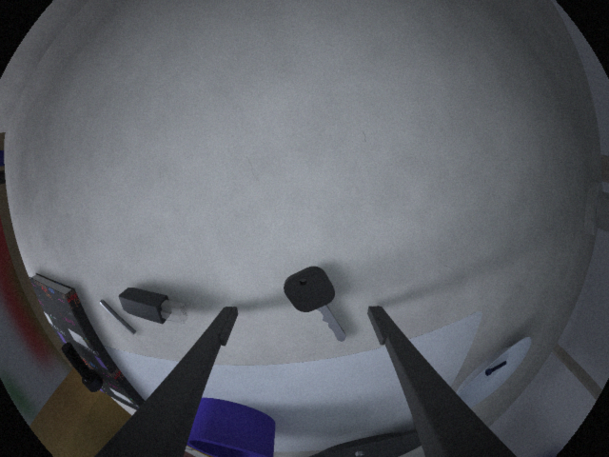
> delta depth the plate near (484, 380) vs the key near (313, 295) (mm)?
approximately 54 millimeters
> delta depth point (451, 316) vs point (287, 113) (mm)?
approximately 36 millimeters
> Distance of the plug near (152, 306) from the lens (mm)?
approximately 98 millimeters
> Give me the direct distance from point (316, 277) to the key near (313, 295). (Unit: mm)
approximately 11 millimeters
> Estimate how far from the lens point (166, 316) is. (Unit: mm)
approximately 101 millimeters
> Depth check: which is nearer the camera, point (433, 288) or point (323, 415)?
point (433, 288)
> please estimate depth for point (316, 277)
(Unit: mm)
approximately 105 millimeters
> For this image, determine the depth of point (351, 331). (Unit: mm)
approximately 120 millimeters
